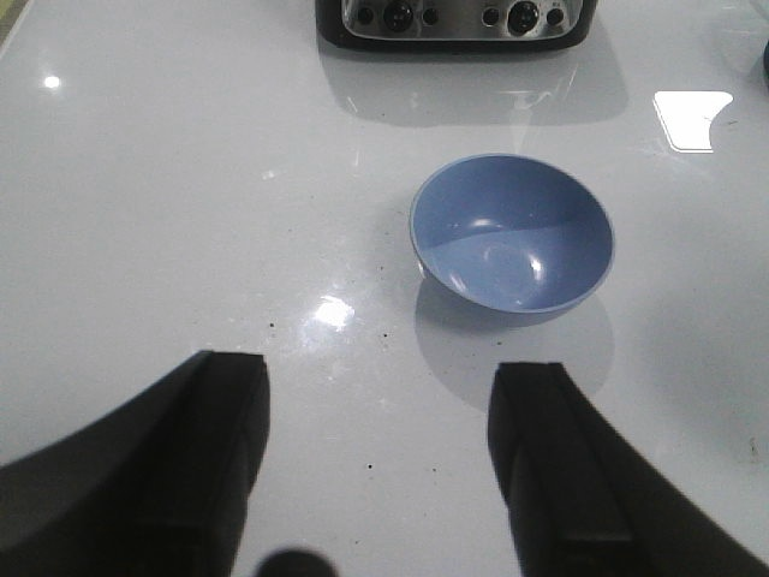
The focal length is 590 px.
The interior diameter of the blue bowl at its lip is 12 cm.
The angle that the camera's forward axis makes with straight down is 33 deg.
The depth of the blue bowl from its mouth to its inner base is 5 cm.
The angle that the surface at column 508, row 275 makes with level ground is 2 deg.
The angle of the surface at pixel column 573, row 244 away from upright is 30 deg.
